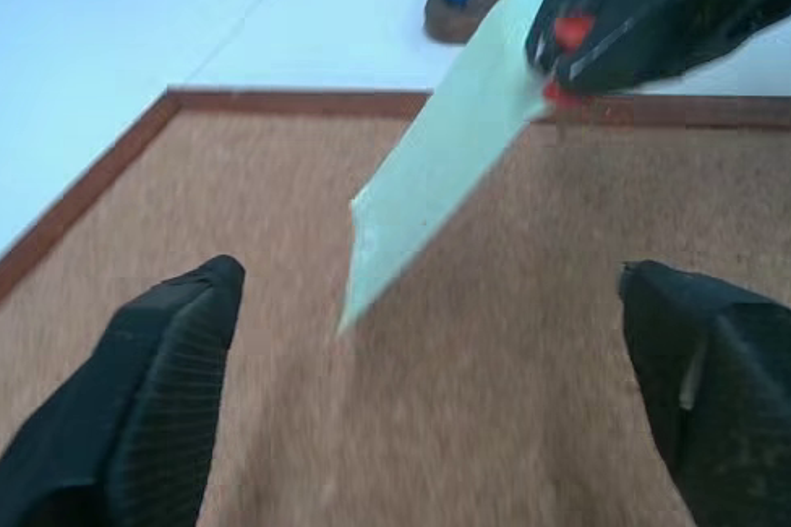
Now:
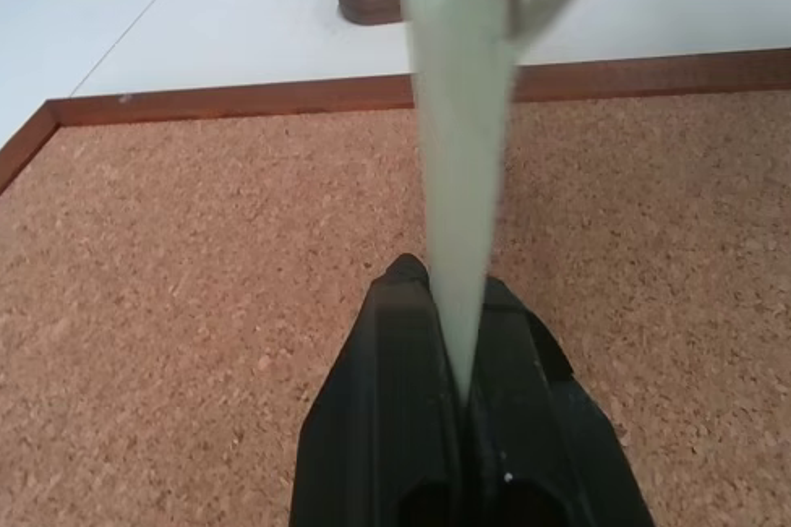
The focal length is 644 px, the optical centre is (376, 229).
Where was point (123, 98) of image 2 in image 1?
[235, 93]
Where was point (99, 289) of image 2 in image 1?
[215, 248]
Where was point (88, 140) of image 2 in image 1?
[204, 124]
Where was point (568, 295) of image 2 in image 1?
[604, 285]
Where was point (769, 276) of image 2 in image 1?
[775, 285]
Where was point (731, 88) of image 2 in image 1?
[768, 127]
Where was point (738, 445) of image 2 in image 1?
hidden
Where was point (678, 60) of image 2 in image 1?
[724, 100]
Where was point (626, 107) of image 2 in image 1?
[673, 137]
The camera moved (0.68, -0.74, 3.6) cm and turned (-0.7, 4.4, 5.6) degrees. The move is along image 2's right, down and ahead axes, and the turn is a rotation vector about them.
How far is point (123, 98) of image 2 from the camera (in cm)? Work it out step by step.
Same point in image 1: (235, 93)
Lens distortion: small
With the camera's turn undone = (235, 93) rotated by (0.7, -4.4, -5.6) degrees = (168, 99)
Shift in x = 168 - 123 = 45 px
Pixels from centre = 168 - 376 = -208 px
Depth = (focal length * move right - pixels from centre * move ahead) / shift = (644 * 0.68 - (-208) * 3.6) / 45 = (437.92 - (-748.8)) / 45 = 1186.72 / 45 = 26.4 cm
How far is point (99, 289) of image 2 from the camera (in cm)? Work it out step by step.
Same point in image 1: (215, 248)
Lens distortion: small
With the camera's turn undone = (215, 248) rotated by (0.7, -4.4, -5.6) degrees = (164, 259)
Shift in x = 164 - 99 = 65 px
Pixels from centre = 164 - 376 = -212 px
Depth = (focal length * move right - pixels from centre * move ahead) / shift = (644 * 0.68 - (-212) * 3.6) / 65 = (437.92 - (-763.2)) / 65 = 1201.12 / 65 = 18.5 cm
